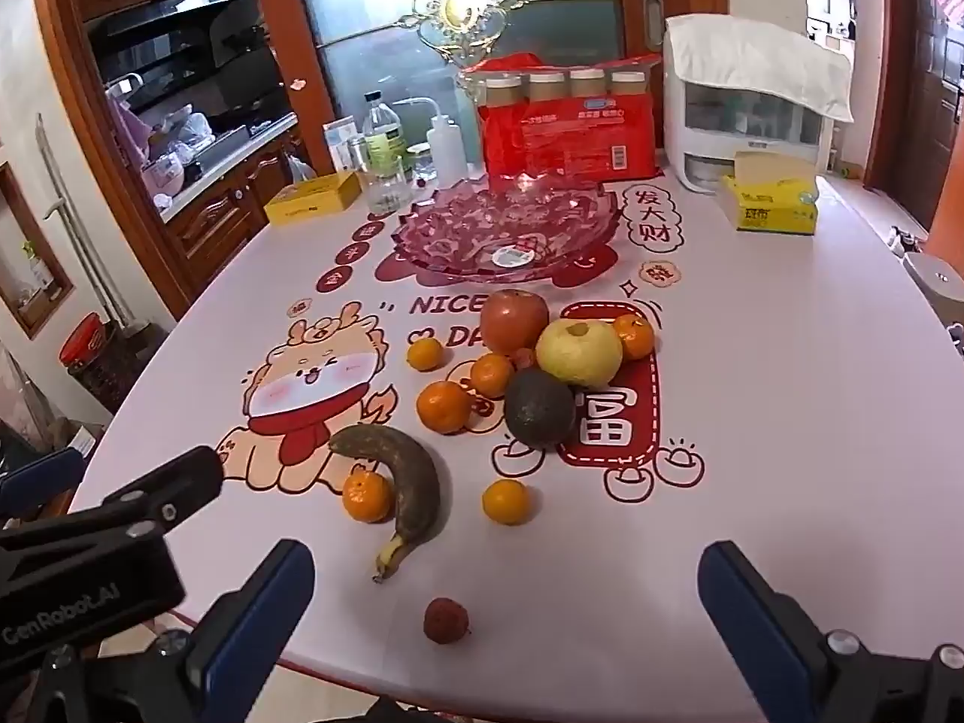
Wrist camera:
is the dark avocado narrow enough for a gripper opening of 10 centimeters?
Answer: yes
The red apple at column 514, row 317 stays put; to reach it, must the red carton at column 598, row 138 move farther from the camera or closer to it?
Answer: closer
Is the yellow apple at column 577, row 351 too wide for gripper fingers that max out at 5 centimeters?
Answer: yes
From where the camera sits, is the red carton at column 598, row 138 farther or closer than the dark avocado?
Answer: farther
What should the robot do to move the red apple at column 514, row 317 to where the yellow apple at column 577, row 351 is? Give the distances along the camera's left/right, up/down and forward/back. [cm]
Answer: right 5.0; down 3.7; back 4.9
